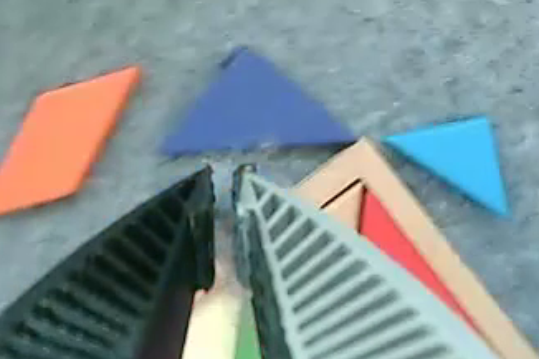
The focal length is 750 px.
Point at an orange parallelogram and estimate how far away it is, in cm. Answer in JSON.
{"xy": [58, 141], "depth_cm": 24.5}
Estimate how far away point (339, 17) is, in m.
0.248
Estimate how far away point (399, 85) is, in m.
0.248
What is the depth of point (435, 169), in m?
0.241
